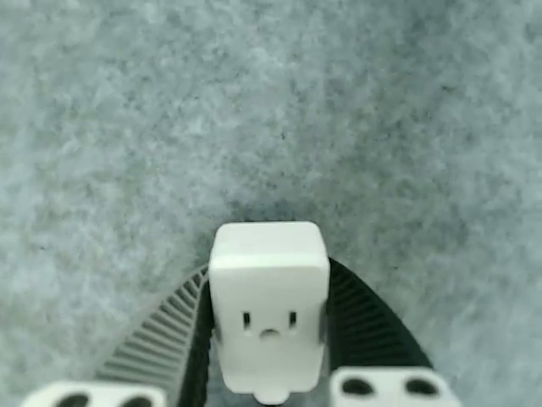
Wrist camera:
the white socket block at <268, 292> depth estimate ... 9.6 cm.
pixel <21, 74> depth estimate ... 9.6 cm.
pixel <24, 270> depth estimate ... 10.5 cm.
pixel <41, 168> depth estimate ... 10.1 cm.
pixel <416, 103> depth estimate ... 12.5 cm.
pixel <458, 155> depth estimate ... 13.2 cm.
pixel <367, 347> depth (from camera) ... 8.2 cm.
